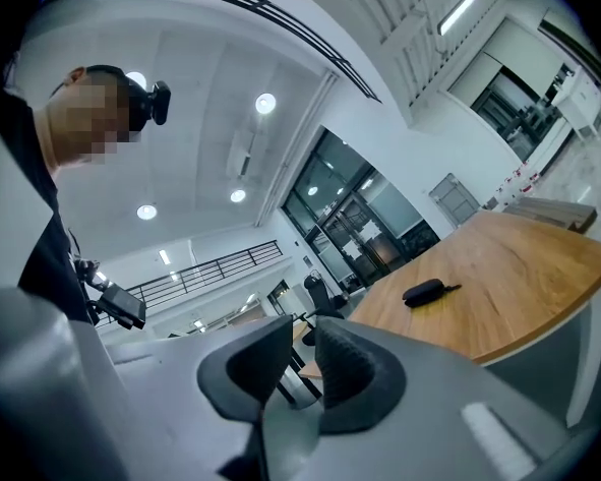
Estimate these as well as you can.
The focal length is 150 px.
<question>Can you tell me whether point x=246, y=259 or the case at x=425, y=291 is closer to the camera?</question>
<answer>case at x=425, y=291</answer>
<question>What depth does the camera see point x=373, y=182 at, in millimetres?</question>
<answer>3351</answer>
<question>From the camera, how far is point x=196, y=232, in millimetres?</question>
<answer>4623</answer>
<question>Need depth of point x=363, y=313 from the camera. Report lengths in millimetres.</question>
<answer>750</answer>
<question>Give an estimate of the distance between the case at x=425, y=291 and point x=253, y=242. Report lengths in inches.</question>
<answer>215.6</answer>
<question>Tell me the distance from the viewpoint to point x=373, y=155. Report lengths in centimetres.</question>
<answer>287.9</answer>
